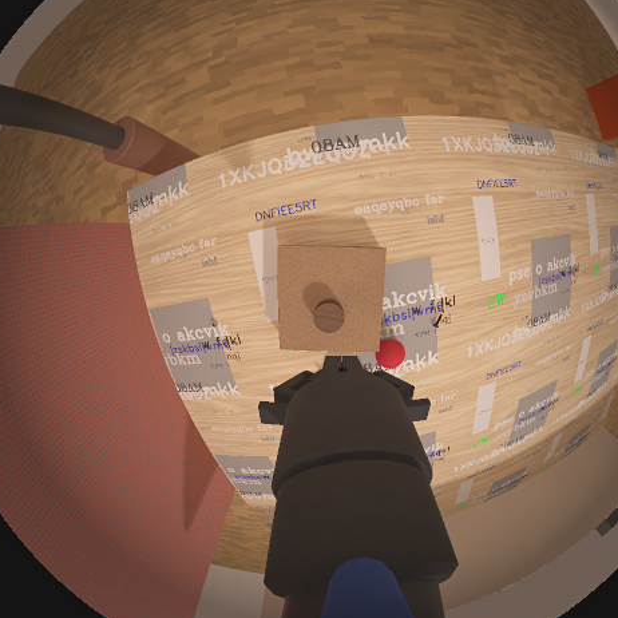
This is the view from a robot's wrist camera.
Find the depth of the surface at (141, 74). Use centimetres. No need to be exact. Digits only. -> 81
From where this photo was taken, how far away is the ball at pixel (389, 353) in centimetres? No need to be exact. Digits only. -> 32
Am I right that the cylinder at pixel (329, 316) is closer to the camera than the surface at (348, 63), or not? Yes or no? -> yes
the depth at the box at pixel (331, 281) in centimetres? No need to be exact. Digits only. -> 30
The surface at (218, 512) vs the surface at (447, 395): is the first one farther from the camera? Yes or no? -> yes
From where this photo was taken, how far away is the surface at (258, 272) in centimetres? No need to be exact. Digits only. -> 34
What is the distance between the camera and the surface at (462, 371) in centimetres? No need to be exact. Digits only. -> 36
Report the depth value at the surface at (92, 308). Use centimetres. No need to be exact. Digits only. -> 43
